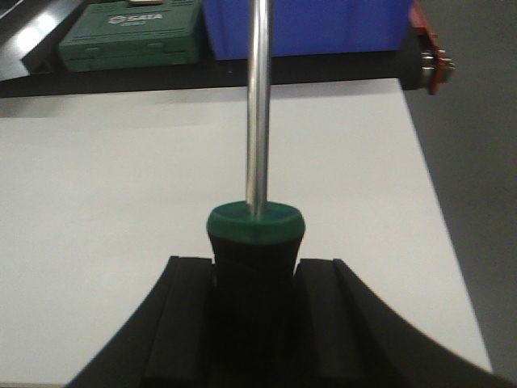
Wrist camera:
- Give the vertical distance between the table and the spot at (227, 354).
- Around 16.1 inches.
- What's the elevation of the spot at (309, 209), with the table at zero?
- Around 0.0 inches.
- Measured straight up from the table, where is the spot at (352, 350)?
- Around 16.9 inches.
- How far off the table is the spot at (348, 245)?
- Around 0.0 inches.
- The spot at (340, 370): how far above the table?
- Around 17.0 inches.
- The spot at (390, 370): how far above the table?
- Around 17.2 inches.
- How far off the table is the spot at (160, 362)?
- Around 17.2 inches.
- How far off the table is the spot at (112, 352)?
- Around 17.2 inches.
